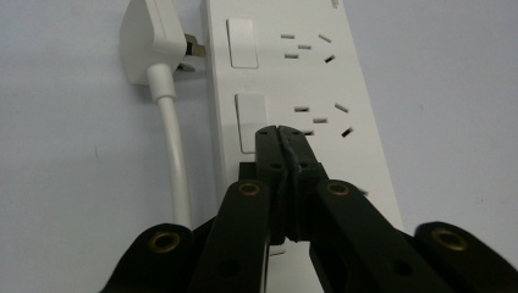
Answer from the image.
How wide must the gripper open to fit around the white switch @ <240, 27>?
1.3cm.
